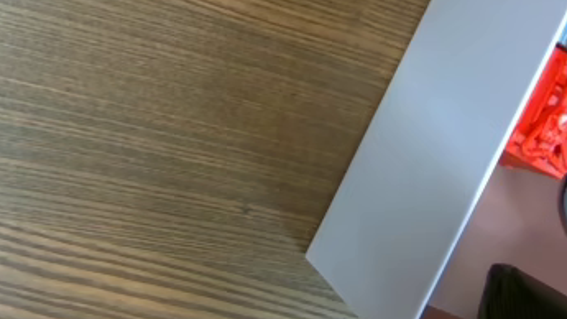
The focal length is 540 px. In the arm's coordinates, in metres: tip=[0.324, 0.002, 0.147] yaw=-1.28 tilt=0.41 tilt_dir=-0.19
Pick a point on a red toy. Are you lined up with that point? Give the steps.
Red toy: at (543, 147)
Spot straight below the gripper: (159, 141)
Gap right in the picture ≈ 0.147 m
Gap up in the picture ≈ 0.005 m
Picture right, in the arm's axes = (cos(yaw), sin(yaw)) = (cos(-1.28), sin(-1.28)) = (0.287, -0.958)
Picture up, in the arm's axes = (-sin(yaw), cos(yaw)) = (0.958, 0.287)
Move = gap right · picture right + gap up · picture up = 0.147 · (0.287, -0.958) + 0.005 · (0.958, 0.287) = (0.047, -0.139) m
Goal = tip + move = (0.324, 0.002) + (0.047, -0.139) = (0.371, -0.137) m
Length of the move = √(0.047² + (-0.139)²) = 0.147 m
Lined up (within 0.02 m)? 0.147 ≥ 0.02, so no
